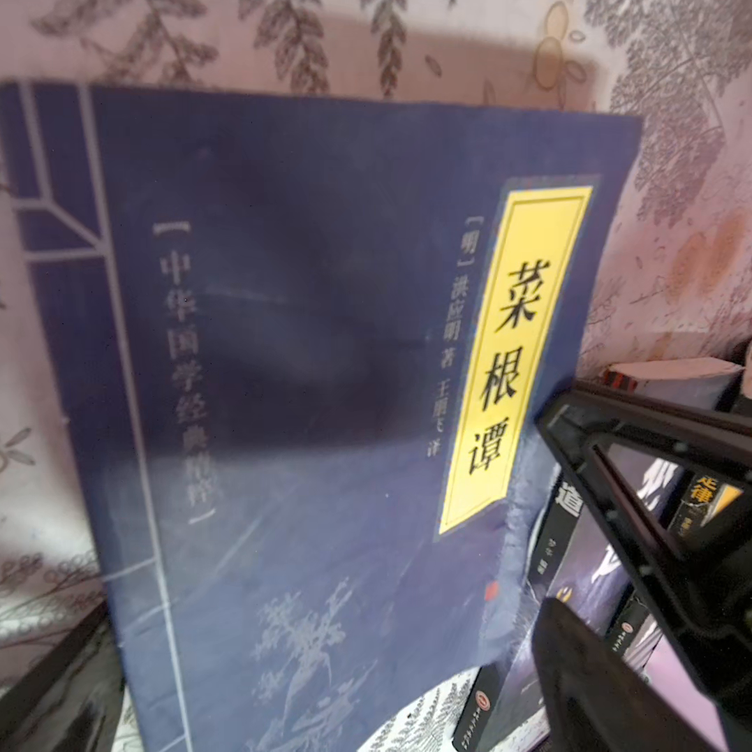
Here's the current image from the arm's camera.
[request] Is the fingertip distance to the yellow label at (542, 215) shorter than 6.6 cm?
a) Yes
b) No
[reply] b) No
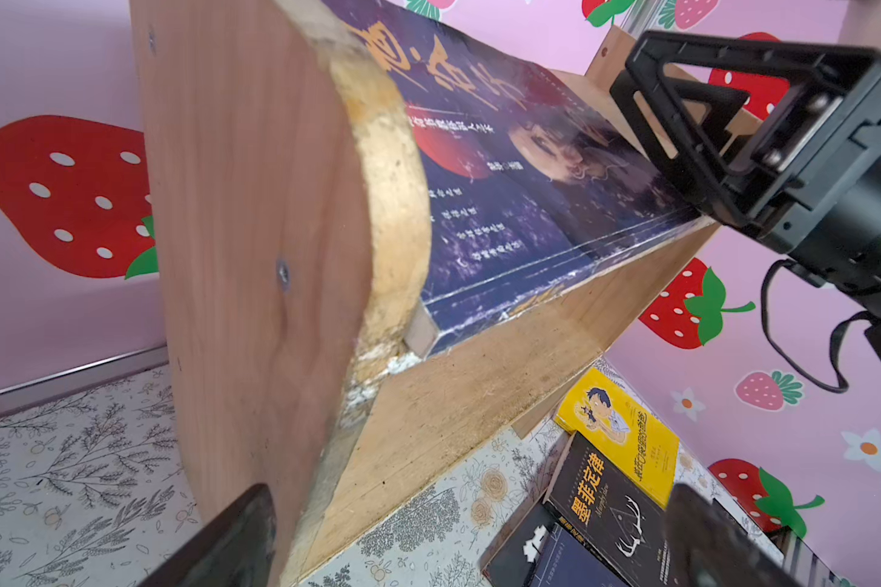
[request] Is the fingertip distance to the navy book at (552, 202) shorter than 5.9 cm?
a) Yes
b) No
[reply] b) No
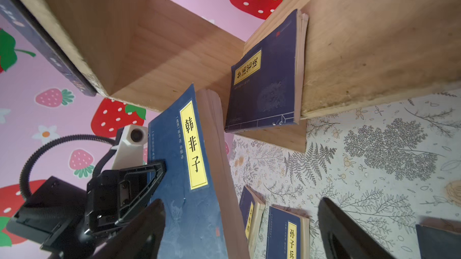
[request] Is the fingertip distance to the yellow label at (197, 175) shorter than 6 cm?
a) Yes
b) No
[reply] b) No
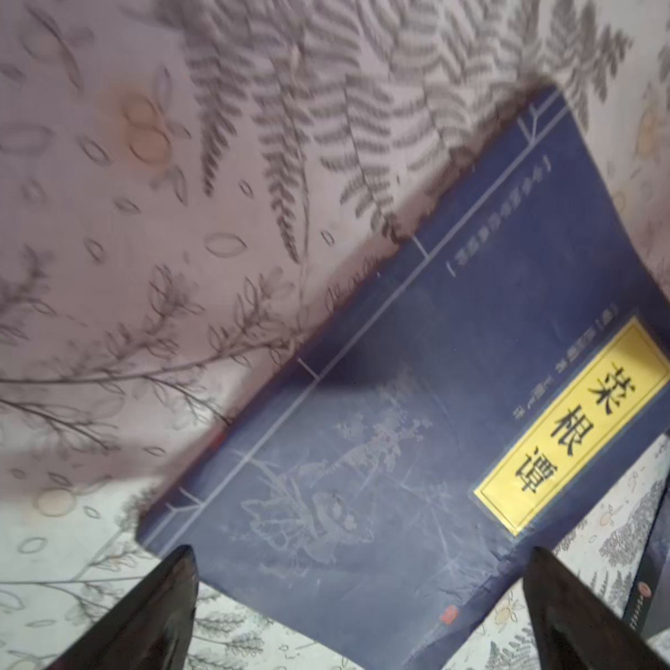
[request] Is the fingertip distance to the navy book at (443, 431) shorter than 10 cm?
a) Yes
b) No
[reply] a) Yes
